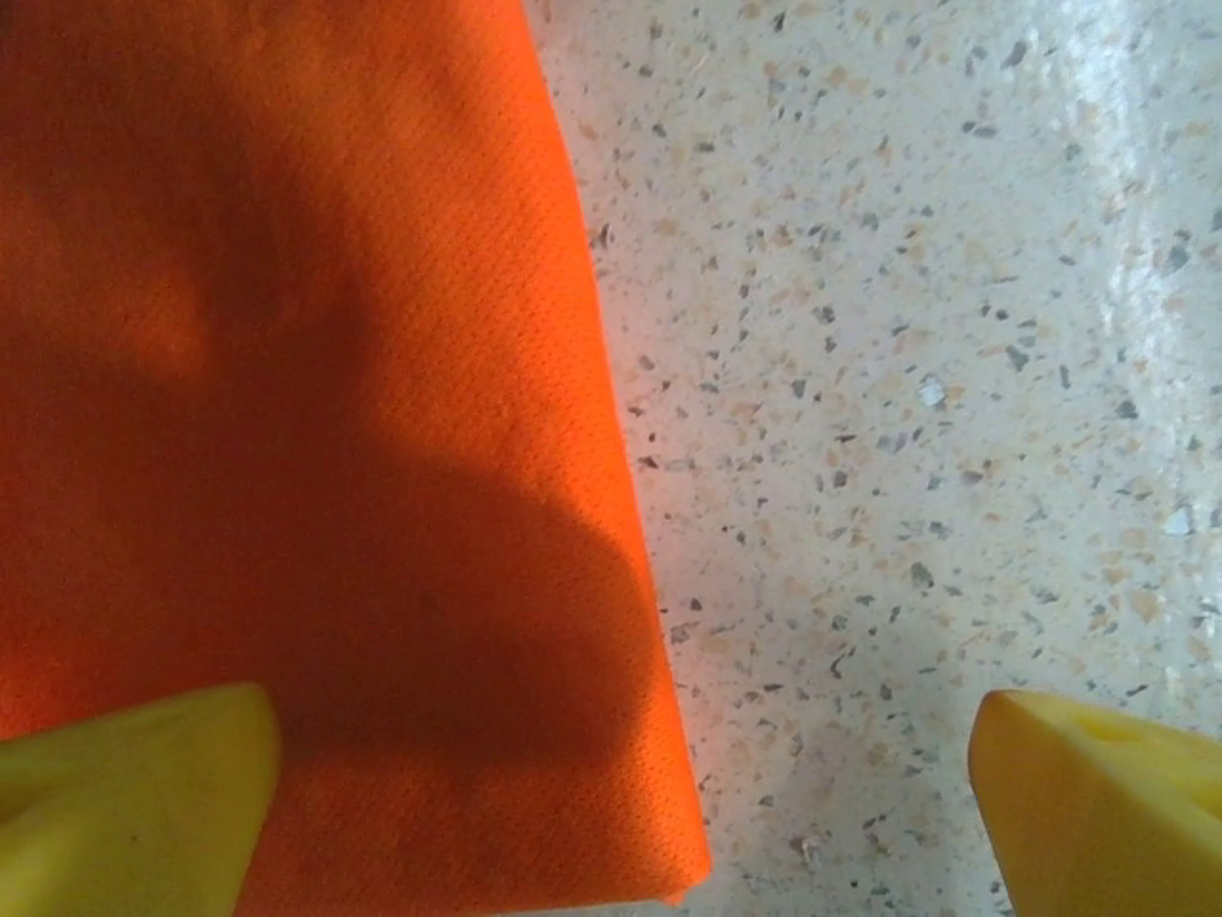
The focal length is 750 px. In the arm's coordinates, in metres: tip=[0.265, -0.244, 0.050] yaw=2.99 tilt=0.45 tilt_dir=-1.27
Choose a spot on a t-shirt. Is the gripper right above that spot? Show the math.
T-shirt: pixel (306, 440)
Spot straight below the gripper: (645, 682)
Offset right in the picture ≈ -0.054 m
Offset up in the picture ≈ 0.035 m
Picture right, in the arm's axes = (cos(yaw), sin(yaw)) = (cos(2.99), sin(2.99)) = (-0.989, 0.151)
Picture up, in the arm's axes = (-sin(yaw), cos(yaw)) = (-0.151, -0.989)
Move = offset right × picture right + offset up × picture up = -0.054 × (-0.989, 0.151) + 0.035 × (-0.151, -0.989) = (0.048, -0.043) m
New position = tip + move = (0.265, -0.244) + (0.048, -0.043) = (0.313, -0.287) m
Length of the move = √(0.048² + (-0.043)²) = 0.064 m
Lined up (within 0.02 m)? 0.064 ≥ 0.02, so no
